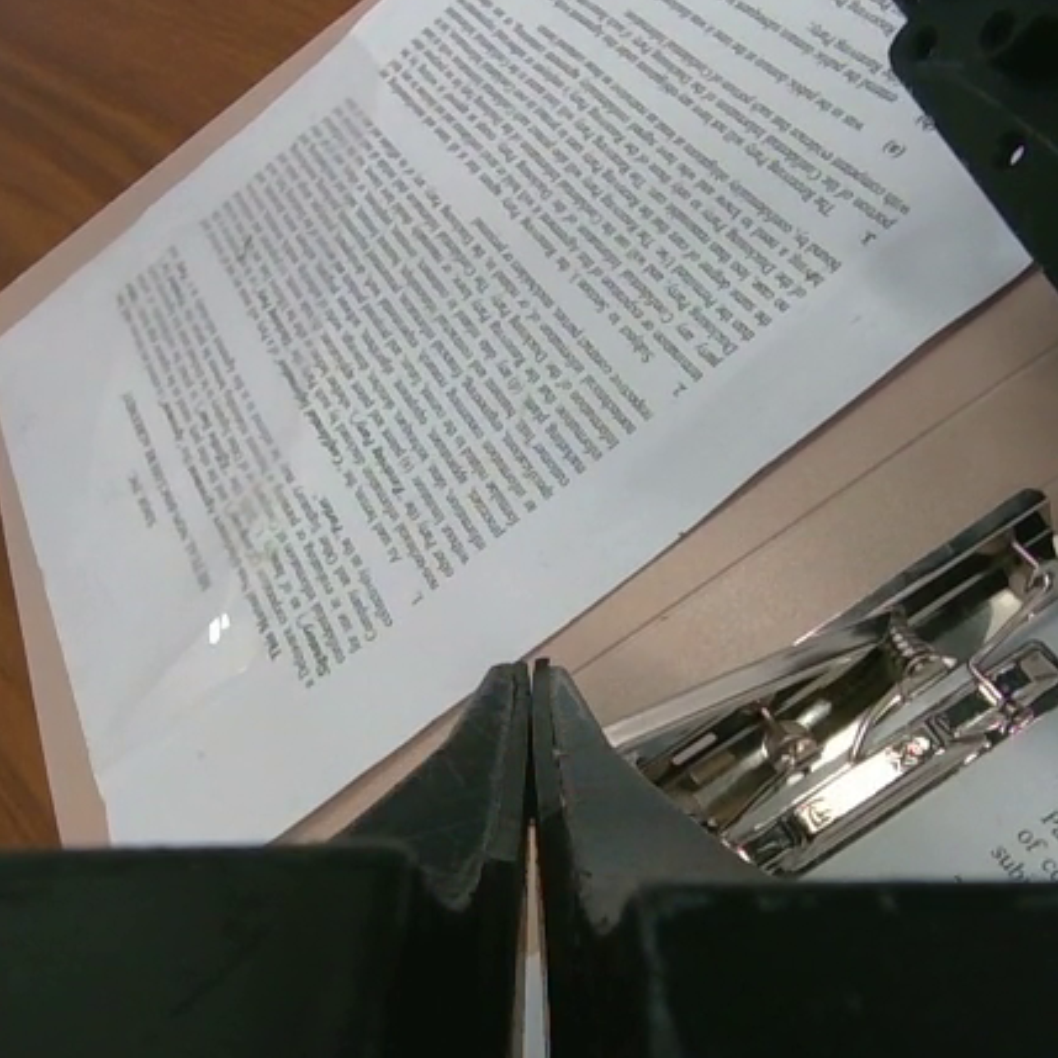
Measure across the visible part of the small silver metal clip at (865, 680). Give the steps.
Physical span: about 3.5 cm
Edges: (832, 621), (928, 791)
Apparent span = sqrt((928 - 832)^2 + (791 - 621)^2) = 195 px
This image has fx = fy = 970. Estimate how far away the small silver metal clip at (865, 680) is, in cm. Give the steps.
Depth = focal length * physical span / apparent span = 970 * 3.5 / 195 = 17.4 cm
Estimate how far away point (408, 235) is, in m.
0.293
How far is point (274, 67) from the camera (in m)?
0.360
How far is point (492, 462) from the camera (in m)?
0.246
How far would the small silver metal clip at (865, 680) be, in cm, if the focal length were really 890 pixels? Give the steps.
Depth = focal length * physical span / apparent span = 890 * 3.5 / 195 = 16.0 cm
